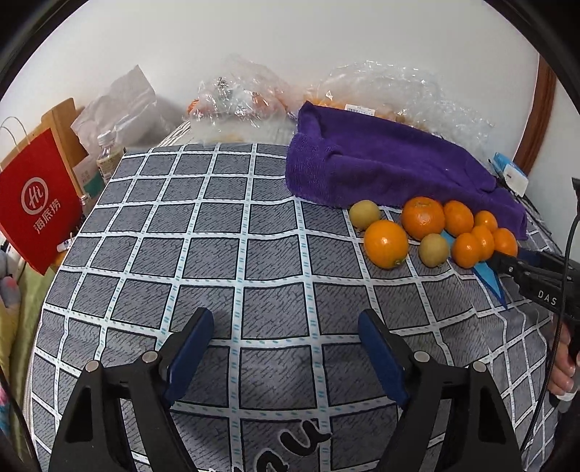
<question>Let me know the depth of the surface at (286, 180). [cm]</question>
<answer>17.9</answer>
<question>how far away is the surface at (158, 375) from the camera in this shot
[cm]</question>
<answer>6.1</answer>
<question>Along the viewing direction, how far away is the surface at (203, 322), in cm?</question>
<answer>9.6</answer>
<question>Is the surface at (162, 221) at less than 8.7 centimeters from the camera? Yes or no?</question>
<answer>no</answer>
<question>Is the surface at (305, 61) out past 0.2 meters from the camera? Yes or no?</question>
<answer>yes</answer>
